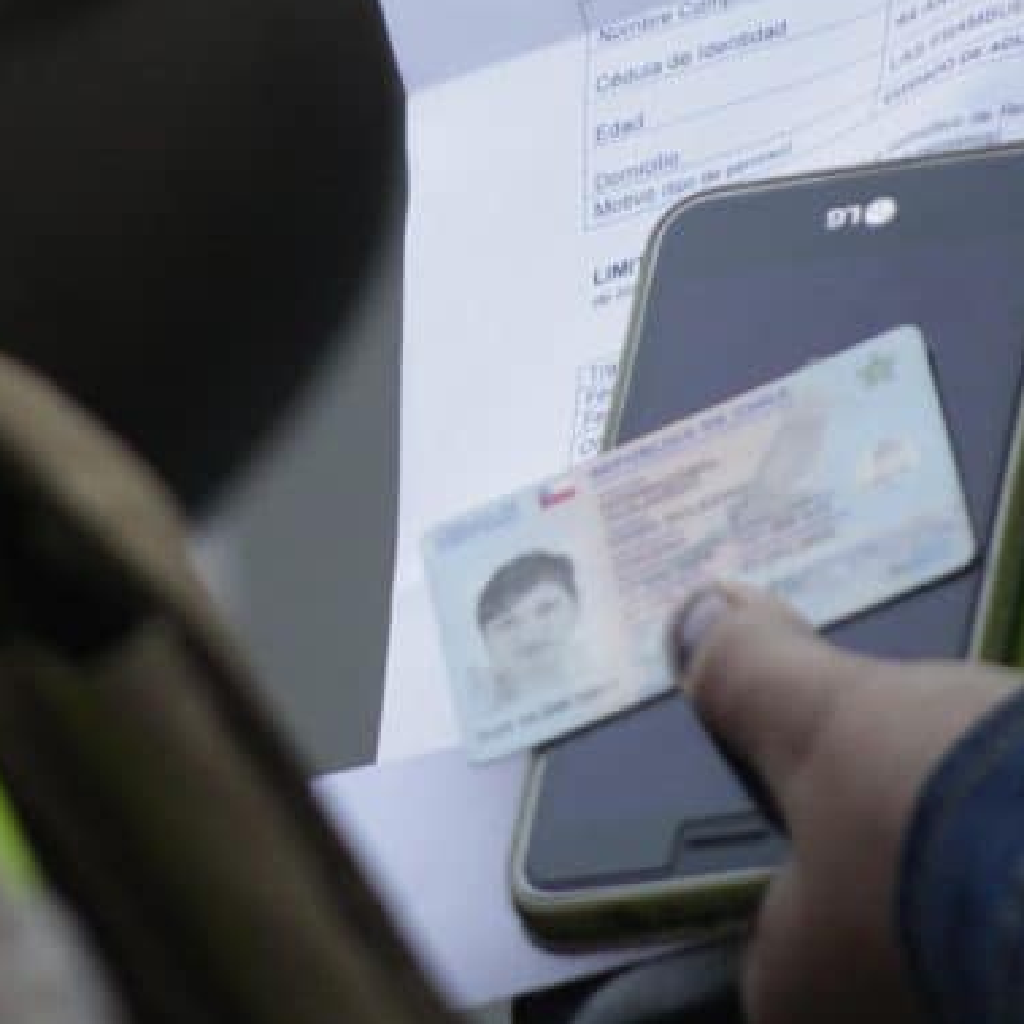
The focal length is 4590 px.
Estimate depth: the black smartphone. -> Close to 83.2 cm.
how far away is pixel column 131, row 701 from the black smartphone at pixel column 755, row 330 -> I'd say 22.2 cm.
Can you measure pixel column 620, row 457 to pixel column 663, row 247? -> 4.9 cm
What depth would a depth sensor at the camera report for pixel column 630, row 457? -> Around 82.6 cm.
which is nearer, pixel column 131, row 701 or pixel column 663, row 247 -> Should be pixel column 131, row 701.
distance camera pixel column 620, row 457 -> Roughly 82.8 cm.
